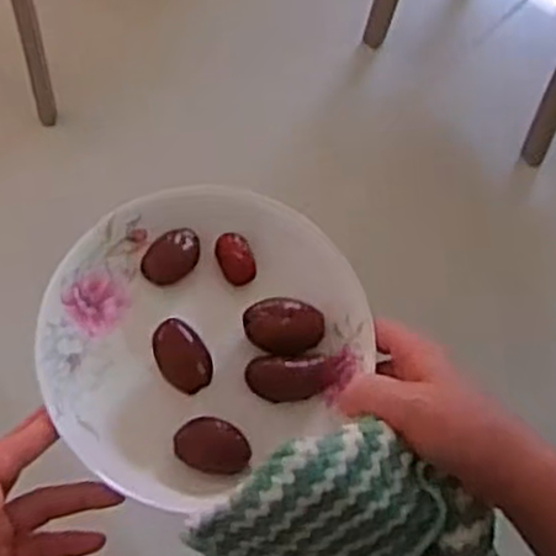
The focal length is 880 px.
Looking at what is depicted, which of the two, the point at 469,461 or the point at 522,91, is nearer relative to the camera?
the point at 469,461

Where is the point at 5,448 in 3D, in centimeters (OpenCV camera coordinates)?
(-13.3, 8.3, 42.7)

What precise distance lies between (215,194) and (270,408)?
123 millimetres

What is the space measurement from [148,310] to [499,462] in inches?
7.87

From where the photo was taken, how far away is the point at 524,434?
0.413m

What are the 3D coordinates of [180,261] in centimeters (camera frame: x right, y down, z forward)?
(-5.4, -0.9, 48.6)

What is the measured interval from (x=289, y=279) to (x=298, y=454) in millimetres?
121

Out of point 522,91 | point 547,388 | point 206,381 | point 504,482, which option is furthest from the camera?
point 522,91

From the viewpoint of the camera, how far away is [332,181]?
5.731ft

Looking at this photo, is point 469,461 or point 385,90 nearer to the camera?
point 469,461

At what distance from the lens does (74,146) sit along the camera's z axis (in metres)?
1.610

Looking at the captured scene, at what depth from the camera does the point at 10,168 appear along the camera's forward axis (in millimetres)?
1596

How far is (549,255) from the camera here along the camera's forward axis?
61.73 inches

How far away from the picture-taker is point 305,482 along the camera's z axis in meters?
0.402

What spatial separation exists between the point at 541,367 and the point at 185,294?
1.030 m

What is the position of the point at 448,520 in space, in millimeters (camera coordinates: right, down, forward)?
(84, 120, 445)

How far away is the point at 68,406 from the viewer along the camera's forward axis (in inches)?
17.69

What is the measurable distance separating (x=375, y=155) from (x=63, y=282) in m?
1.319

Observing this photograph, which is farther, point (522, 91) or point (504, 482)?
point (522, 91)

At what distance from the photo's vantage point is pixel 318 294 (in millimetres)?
490

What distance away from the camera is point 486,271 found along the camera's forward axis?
143.0 centimetres

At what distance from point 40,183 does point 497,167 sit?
33.24 inches

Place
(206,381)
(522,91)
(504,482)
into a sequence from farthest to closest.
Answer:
(522,91) > (206,381) > (504,482)
